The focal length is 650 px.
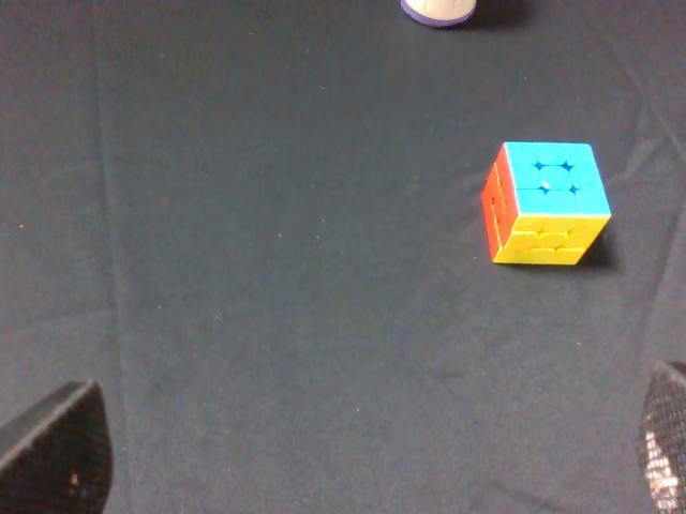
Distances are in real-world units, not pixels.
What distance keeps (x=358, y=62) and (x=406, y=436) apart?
292 mm

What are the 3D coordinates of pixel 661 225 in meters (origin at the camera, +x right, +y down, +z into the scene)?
(0.215, -0.024, 0.451)

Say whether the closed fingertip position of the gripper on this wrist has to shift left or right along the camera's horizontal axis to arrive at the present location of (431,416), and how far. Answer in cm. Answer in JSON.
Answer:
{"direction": "right", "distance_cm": 4.2}

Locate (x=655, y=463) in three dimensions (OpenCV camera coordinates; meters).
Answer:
(0.055, 0.036, 0.118)

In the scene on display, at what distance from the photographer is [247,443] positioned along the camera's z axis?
0.34m

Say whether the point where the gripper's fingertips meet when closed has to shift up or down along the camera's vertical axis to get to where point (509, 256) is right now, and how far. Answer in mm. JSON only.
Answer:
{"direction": "up", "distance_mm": 33}

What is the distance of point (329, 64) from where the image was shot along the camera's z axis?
1.638 feet

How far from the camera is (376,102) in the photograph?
0.48 metres

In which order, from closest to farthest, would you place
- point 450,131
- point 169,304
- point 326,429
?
point 326,429 → point 169,304 → point 450,131

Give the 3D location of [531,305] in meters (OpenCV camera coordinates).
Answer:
(0.113, 0.028, 0.405)

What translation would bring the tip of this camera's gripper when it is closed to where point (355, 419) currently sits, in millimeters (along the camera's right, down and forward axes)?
(0, 56, 231)

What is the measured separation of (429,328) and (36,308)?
225 millimetres

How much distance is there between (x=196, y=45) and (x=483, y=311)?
0.29m

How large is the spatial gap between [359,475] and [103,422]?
0.24m

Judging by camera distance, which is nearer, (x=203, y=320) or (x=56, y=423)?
(x=56, y=423)

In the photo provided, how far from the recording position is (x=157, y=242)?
400mm

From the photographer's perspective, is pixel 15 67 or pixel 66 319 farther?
pixel 15 67

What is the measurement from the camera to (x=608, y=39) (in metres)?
0.55

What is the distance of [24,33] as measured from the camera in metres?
0.48

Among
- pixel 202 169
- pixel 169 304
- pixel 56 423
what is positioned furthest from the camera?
pixel 202 169

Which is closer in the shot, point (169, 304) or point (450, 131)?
point (169, 304)

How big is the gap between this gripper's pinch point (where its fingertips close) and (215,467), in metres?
0.23

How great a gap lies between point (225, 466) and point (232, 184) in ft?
0.60

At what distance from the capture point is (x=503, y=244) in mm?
402

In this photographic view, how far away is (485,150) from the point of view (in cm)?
47.0

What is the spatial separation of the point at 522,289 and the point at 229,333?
0.18m

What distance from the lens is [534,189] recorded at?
38.5 cm
